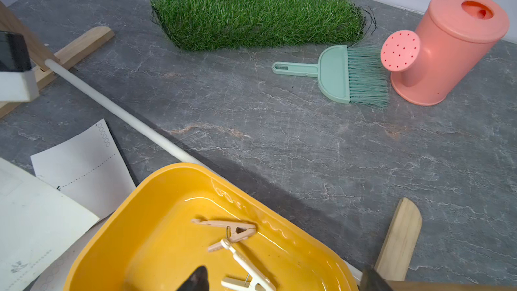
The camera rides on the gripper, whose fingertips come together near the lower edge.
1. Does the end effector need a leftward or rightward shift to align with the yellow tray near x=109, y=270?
Left
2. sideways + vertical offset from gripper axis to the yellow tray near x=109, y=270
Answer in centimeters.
Left 18.0 cm, down 11.2 cm
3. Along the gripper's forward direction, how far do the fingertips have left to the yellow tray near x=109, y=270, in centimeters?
Roughly 8.9 cm
